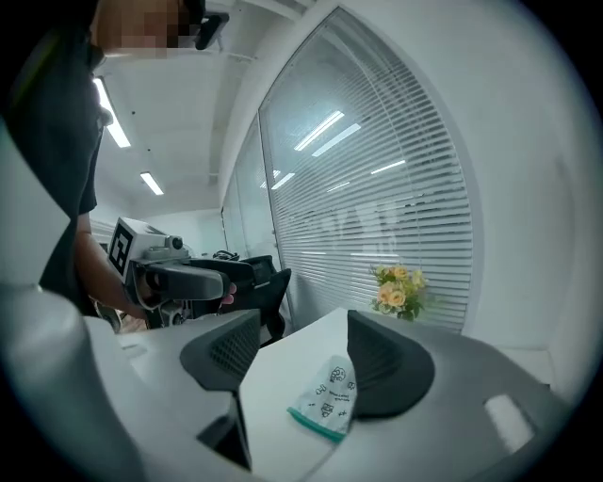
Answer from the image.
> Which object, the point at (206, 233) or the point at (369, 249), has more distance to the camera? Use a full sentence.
Ranking the point at (206, 233) and the point at (369, 249) by depth, the farther comes out as the point at (206, 233).
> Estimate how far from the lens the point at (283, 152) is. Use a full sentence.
The estimated depth of the point at (283, 152) from the camera is 891 millimeters.
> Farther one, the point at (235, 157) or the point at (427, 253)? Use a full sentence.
Of the pair the point at (235, 157) and the point at (427, 253), the one farther out is the point at (235, 157).
